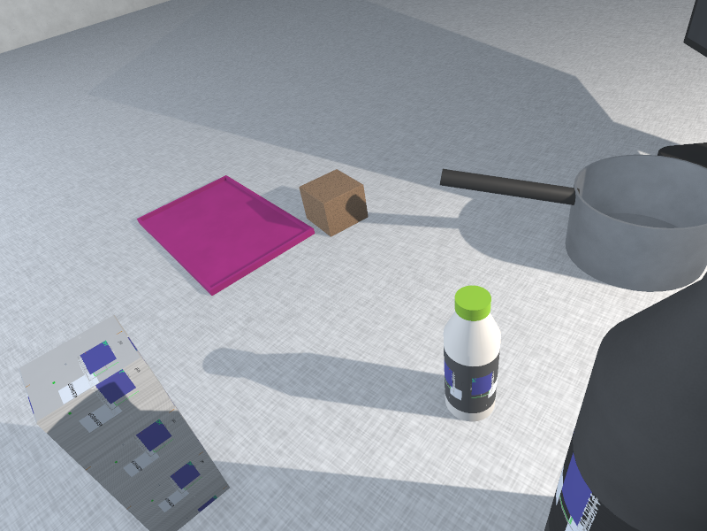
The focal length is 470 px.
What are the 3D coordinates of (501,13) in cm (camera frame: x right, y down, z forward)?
(50.6, -85.9, 159.5)

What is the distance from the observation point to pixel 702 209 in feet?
1.96

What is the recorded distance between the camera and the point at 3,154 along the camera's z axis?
1242mm

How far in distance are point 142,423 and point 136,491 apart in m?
0.07

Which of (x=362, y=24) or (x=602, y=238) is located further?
(x=362, y=24)

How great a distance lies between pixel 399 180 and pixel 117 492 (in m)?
0.64

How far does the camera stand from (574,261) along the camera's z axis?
619 millimetres

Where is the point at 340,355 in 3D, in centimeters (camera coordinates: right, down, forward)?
(-1.5, 10.7, 55.9)

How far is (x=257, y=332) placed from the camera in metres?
0.61

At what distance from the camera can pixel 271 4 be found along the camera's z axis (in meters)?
2.30

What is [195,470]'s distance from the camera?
410 mm

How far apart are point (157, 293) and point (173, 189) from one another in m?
0.32

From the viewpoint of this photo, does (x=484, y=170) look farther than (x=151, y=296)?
Yes

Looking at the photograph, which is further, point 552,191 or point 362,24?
point 362,24

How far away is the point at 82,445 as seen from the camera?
0.33m

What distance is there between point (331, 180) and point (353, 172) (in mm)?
150

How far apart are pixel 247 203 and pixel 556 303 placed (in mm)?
551

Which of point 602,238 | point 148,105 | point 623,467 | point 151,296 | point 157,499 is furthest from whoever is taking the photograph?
point 148,105

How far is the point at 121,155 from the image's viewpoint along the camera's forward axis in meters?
1.12

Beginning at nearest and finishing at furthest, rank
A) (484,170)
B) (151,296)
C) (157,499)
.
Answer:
(157,499), (151,296), (484,170)

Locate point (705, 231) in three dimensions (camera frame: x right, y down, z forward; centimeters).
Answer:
(38.2, -3.7, 50.7)

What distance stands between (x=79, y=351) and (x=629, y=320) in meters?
0.35

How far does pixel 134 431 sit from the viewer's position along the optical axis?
34.9 centimetres
